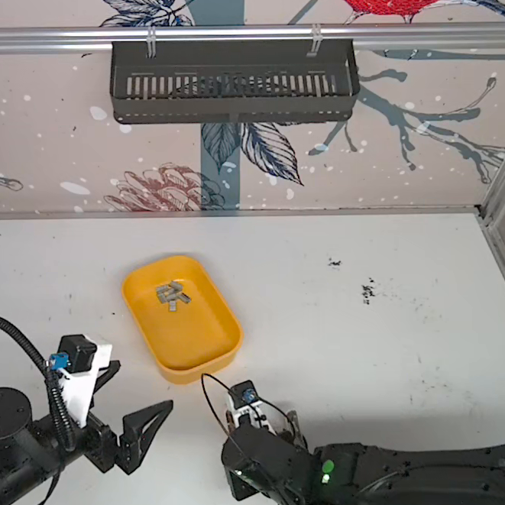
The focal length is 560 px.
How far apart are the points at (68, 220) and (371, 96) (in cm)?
69.0
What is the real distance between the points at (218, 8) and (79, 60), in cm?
26.5
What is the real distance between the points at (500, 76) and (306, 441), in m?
0.75
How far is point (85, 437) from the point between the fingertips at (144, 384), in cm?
10.8
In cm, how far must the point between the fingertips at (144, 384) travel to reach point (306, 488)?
22.1
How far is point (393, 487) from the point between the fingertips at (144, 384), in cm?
29.4
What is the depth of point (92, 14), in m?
0.94
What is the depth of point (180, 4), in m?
0.94
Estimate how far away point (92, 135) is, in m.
1.13
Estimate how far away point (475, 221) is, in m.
1.23
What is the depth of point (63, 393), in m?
0.57
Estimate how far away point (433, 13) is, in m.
0.94
